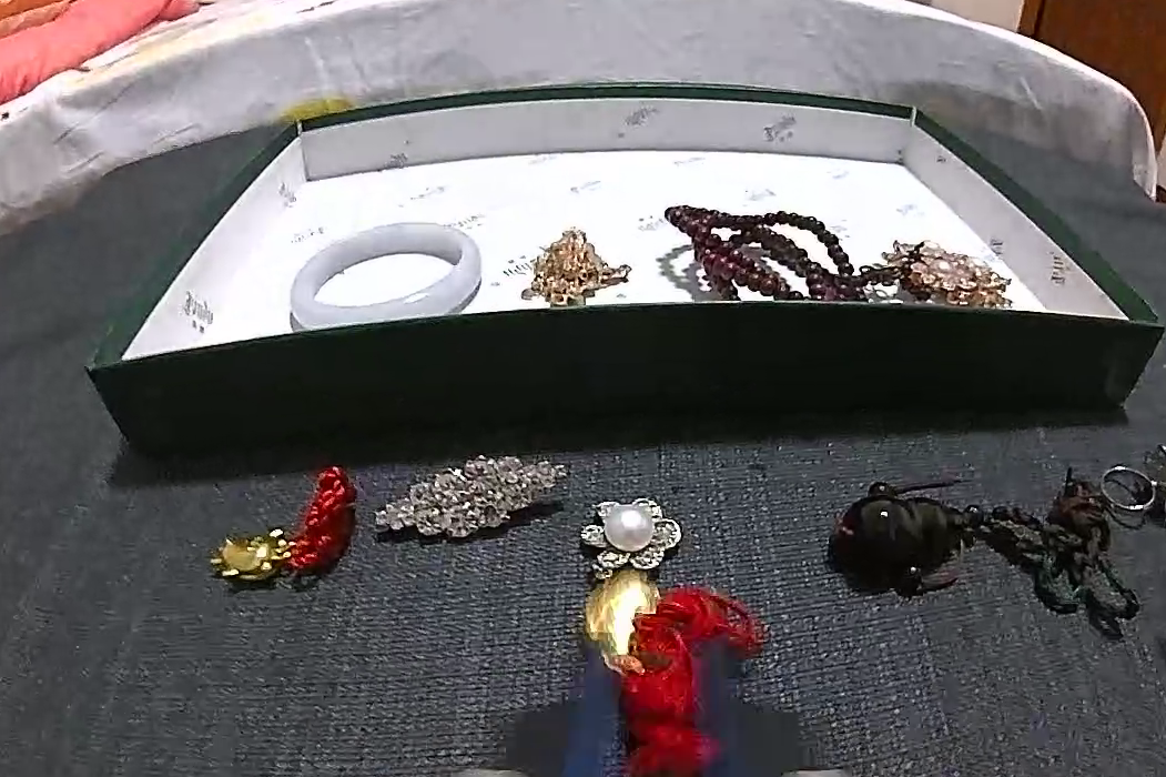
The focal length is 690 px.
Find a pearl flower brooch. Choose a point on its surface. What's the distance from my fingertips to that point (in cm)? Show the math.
Where the fingertips would meet: at (656, 667), depth: about 13.1 cm
Pearl flower brooch: at (635, 535), depth: about 14.8 cm
Forward = object depth - fingertip depth = 14.8 - 13.1 = 1.7 cm
Right of the fingertips: about -0.5 cm
Down from the fingertips: about -2.5 cm
Total distance = sqrt(forward^2 + right^2 + down^2) = sqrt(1.7^2 + (-0.5)^2 + (-2.5)^2) = 3.1 cm
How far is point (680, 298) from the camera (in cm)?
22.0
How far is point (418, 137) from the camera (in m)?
0.293
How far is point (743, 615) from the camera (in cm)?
13.7
